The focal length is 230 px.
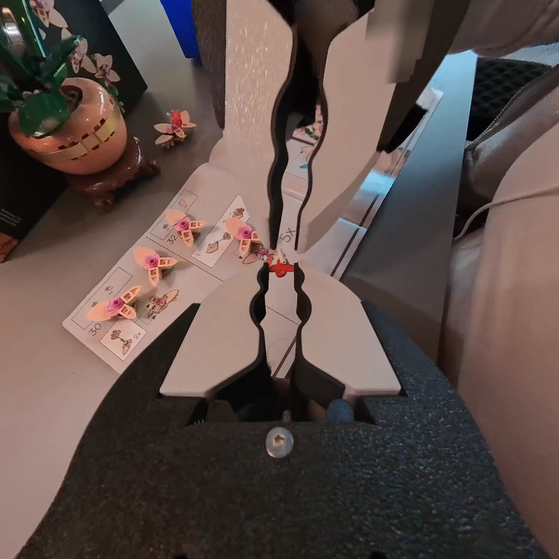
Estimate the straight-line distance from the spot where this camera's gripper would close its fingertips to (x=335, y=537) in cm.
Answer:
11.8

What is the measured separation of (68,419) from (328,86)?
0.252 metres

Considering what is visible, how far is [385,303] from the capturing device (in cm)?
17.5

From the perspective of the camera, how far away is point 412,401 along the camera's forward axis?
0.198 feet

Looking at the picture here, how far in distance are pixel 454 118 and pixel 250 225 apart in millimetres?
232

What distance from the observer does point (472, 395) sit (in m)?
0.137

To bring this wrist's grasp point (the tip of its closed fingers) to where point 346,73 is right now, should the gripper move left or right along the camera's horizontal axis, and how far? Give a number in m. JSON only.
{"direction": "right", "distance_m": 0.023}

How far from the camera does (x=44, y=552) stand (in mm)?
40

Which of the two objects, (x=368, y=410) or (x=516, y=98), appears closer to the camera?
(x=368, y=410)

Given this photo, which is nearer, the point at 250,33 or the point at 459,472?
the point at 459,472

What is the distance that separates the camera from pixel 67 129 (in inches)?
6.86

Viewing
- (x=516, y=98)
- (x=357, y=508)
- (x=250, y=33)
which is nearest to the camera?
(x=357, y=508)

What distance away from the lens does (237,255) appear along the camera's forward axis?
0.203m

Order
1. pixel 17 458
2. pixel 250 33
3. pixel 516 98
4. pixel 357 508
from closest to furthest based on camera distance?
pixel 357 508, pixel 250 33, pixel 17 458, pixel 516 98

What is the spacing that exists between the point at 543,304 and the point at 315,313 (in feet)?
0.384

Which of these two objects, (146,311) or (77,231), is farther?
(77,231)

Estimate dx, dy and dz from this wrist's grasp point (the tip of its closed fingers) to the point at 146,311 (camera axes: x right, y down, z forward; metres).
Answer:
(-0.108, 0.035, 0.047)

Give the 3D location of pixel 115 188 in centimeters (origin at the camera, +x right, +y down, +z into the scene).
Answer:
(-15.4, -8.6, 22.1)

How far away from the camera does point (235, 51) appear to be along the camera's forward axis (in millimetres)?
87

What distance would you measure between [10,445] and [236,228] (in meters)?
0.225

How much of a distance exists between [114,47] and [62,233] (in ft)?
0.685

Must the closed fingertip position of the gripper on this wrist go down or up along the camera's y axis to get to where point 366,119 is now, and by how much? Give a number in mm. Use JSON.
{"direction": "up", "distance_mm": 50}

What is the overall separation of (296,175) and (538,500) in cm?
25.3

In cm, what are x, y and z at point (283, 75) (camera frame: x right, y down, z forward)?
(0.1, -7.5, 8.7)

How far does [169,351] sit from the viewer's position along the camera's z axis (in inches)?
2.94

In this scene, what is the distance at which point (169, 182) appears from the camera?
9.52 inches

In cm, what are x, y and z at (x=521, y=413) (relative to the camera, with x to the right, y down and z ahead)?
(11.4, 6.3, 11.0)
